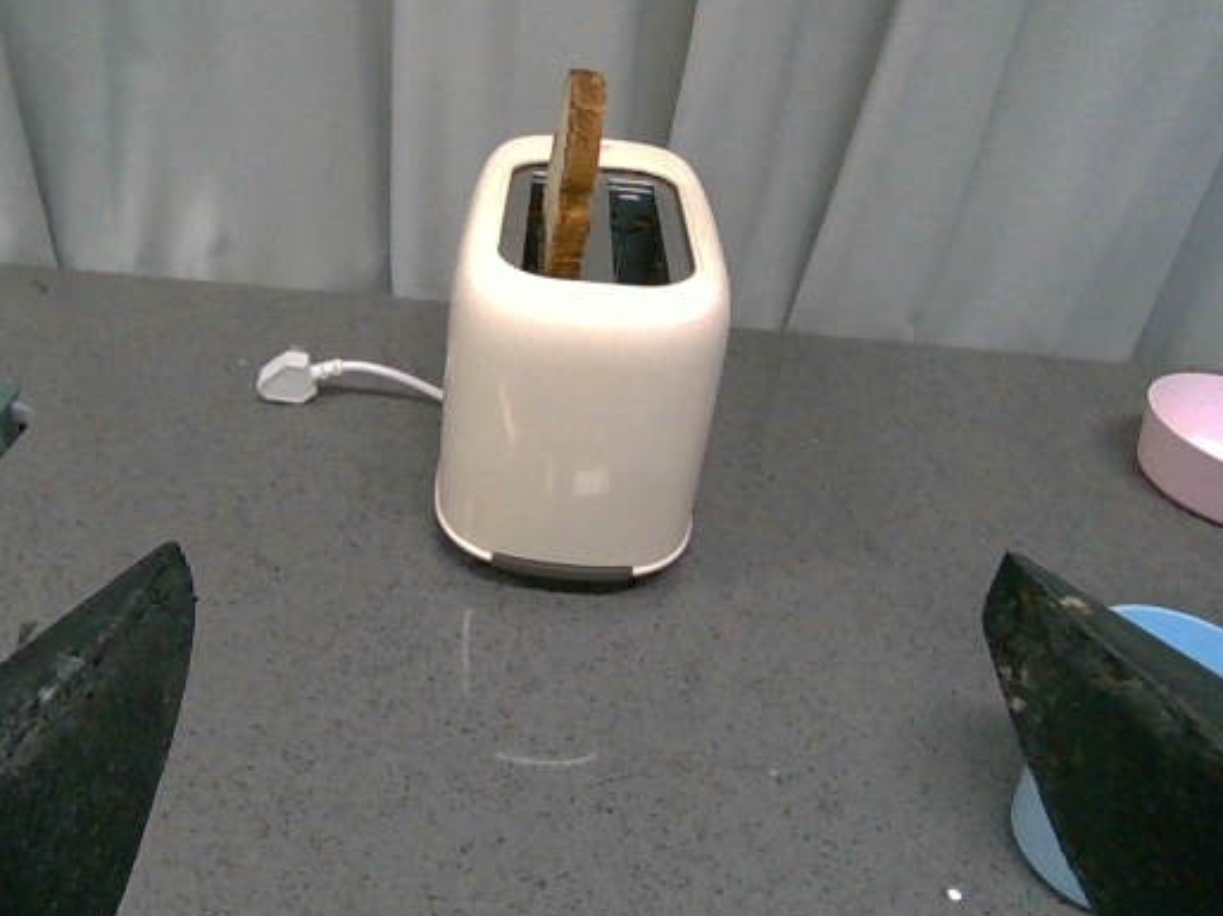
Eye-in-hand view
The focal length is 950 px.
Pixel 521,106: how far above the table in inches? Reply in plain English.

Pixel 521,106 is 6.2 inches above the table.

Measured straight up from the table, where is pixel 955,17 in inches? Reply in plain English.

Measured up from the table, pixel 955,17 is at 9.4 inches.

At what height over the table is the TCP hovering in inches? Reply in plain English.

The tool tip's height over the table is 10.8 inches.

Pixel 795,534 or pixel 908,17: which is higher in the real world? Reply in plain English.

The one that's higher is pixel 908,17.

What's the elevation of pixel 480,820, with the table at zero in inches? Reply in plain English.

Pixel 480,820 is 0.0 inches above the table.

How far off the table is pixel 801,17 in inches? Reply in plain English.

Relative to the table, the height of pixel 801,17 is 9.0 inches.

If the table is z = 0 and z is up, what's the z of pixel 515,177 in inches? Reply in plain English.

Relative to the table, the height of pixel 515,177 is 6.7 inches.

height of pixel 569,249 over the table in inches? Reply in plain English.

Measured up from the table, pixel 569,249 is at 7.0 inches.

